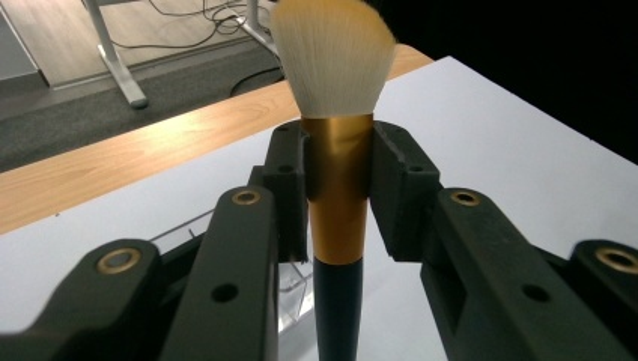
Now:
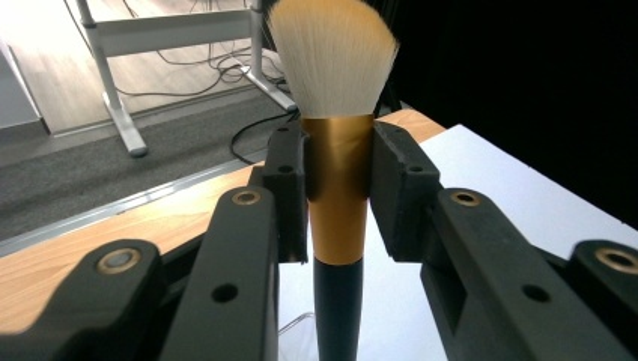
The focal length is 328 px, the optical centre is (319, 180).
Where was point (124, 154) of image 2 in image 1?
[124, 106]
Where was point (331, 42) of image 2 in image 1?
moved
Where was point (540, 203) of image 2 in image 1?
[517, 124]
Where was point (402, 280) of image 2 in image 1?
hidden
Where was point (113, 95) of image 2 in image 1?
[109, 47]
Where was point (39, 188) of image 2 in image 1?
[46, 139]
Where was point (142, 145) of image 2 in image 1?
[142, 97]
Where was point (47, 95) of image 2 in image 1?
[41, 48]
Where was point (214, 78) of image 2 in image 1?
[210, 30]
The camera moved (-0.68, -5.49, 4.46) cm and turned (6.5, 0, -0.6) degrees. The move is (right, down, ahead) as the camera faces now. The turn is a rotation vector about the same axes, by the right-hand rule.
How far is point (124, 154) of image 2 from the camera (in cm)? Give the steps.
Same point in image 1: (124, 106)
Lens distortion: small
With the camera's turn undone = (124, 106) rotated by (-6.5, 0, 0.6) degrees = (128, 142)
Disparity in y = 142 - 154 = -12 px
Pixels from centre = 142 - 180 = -38 px
Depth = (focal length · move down - pixels from centre · move ahead) / disparity = (328 · (-5.49) - (-38) · 4.46) / (-12) = (-1800.72 - (-169.48)) / (-12) = -1631.24 / (-12) = 135.9 cm
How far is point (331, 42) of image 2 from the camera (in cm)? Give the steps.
Same point in image 1: it moved, so can't triangulate
Depth by eye ≈ 9.4 cm
